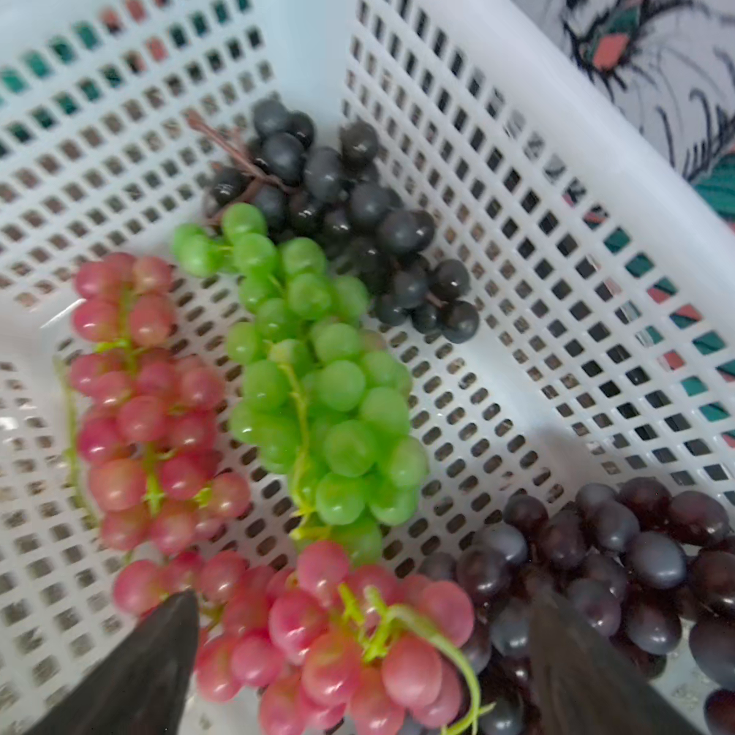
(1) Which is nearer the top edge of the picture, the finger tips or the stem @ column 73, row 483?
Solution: the stem @ column 73, row 483
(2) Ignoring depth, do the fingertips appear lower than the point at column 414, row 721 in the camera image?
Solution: no
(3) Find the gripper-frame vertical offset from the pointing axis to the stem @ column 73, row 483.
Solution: down by 3.1 cm
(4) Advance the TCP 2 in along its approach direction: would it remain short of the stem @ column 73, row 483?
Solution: yes
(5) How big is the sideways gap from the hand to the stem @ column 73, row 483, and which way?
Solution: left by 12.6 cm
